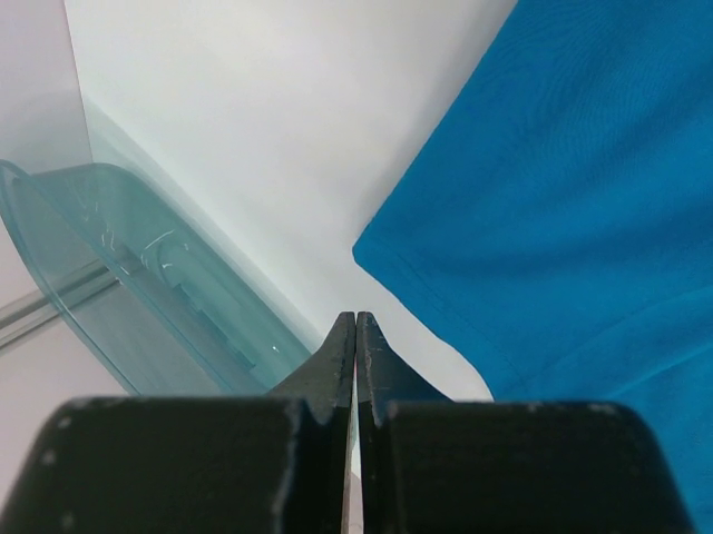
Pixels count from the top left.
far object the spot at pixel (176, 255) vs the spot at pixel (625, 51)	The spot at pixel (176, 255)
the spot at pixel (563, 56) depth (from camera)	5.2 inches
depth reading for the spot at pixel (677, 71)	4.7 inches
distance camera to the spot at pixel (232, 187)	10.9 inches
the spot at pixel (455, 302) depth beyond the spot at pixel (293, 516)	7.0 inches
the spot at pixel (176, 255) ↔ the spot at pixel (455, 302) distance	10.5 inches
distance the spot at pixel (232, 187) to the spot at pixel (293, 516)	10.4 inches
